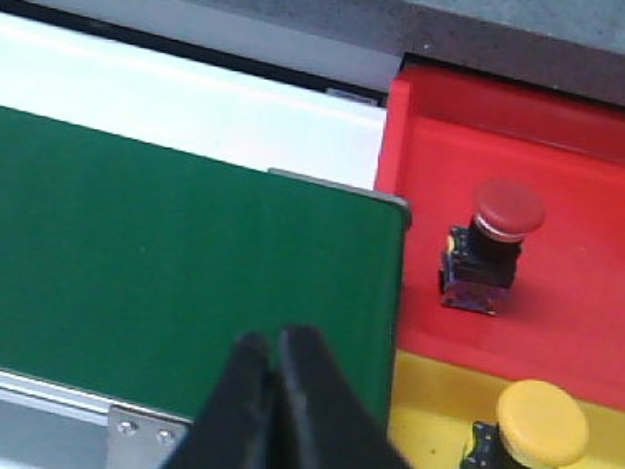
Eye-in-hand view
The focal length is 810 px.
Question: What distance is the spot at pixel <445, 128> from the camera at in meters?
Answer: 0.594 metres.

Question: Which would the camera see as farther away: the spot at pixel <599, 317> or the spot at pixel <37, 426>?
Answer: The spot at pixel <599, 317>.

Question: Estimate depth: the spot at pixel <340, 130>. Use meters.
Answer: 0.574 metres.

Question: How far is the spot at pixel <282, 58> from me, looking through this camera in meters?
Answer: 0.591 metres.

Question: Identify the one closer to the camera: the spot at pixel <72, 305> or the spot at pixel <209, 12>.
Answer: The spot at pixel <72, 305>.

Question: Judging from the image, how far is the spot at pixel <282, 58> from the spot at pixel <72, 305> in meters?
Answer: 0.302 metres.

